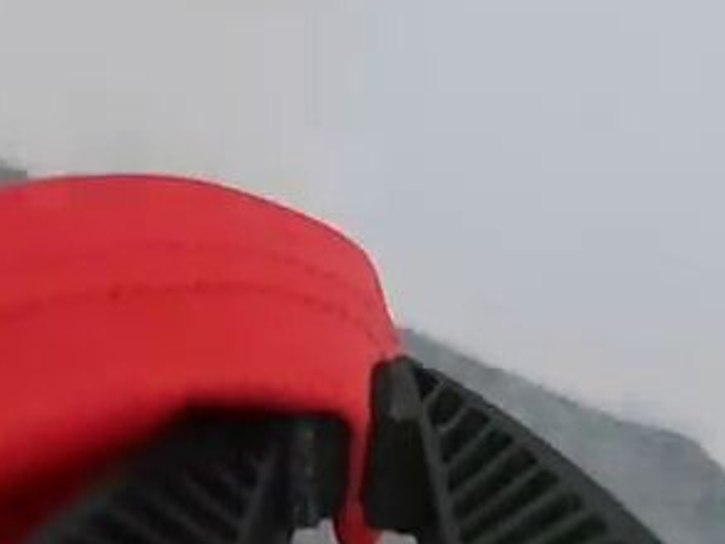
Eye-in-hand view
I'm wondering how far point (528, 374) is from point (421, 40). In cm, please.
19.9
In three-dimensional space, how far apart are point (533, 493) and point (315, 503) in cm?
2.9
quick check: point (87, 127) or point (528, 374) closer to cam?
point (87, 127)
